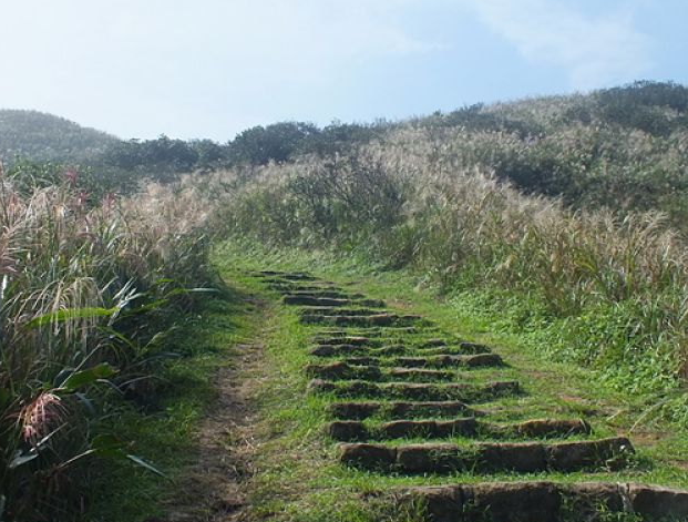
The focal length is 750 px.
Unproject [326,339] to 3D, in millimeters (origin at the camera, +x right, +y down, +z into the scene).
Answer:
(-173, 773, 7375)

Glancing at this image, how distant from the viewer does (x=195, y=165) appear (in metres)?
24.5

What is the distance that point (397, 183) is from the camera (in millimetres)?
15040

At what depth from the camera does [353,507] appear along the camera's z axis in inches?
158

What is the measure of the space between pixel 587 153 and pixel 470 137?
395 cm

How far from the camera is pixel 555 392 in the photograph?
6319 millimetres

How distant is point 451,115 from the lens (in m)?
31.8

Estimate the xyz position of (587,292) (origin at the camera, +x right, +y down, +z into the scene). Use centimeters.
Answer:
(267, 34, 814)

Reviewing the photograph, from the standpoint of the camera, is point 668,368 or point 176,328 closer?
point 668,368

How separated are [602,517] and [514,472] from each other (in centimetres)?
65

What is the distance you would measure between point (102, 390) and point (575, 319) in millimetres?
4948

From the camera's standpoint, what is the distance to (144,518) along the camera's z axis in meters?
3.97

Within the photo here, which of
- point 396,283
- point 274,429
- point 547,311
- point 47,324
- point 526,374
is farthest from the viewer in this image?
point 396,283

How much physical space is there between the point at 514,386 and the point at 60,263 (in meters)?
3.79

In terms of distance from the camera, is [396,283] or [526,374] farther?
[396,283]

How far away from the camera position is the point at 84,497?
13.2ft

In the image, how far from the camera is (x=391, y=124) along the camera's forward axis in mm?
32154

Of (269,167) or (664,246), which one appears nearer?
(664,246)

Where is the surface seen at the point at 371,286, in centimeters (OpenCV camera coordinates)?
(43, 39, 1158)

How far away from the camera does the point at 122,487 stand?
427 centimetres

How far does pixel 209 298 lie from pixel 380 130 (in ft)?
68.7

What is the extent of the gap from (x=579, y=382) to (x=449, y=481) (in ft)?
8.92

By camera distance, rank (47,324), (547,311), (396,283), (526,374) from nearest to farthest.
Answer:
(47,324) < (526,374) < (547,311) < (396,283)
